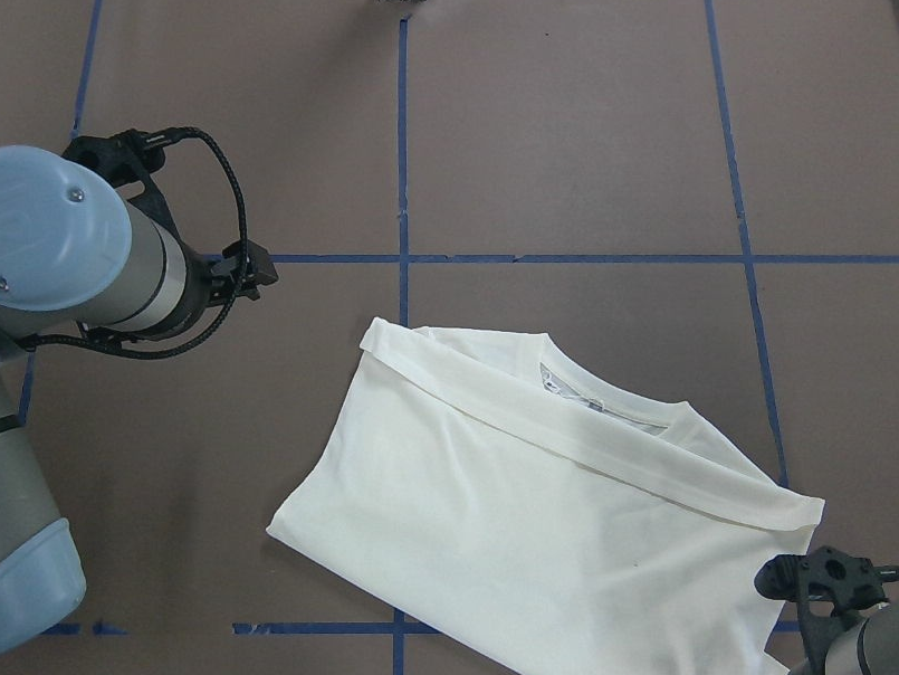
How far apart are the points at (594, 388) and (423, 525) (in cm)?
23.8
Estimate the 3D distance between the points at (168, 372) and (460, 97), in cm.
48.9
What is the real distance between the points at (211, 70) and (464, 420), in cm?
55.3
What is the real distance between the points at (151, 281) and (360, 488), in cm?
37.9
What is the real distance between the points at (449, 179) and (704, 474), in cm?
44.1
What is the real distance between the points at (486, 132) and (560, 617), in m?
0.572
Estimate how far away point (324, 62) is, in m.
0.995
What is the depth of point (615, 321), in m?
0.875
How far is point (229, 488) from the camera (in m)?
0.805
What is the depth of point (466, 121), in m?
0.973
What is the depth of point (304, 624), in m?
0.759
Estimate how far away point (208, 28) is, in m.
1.021
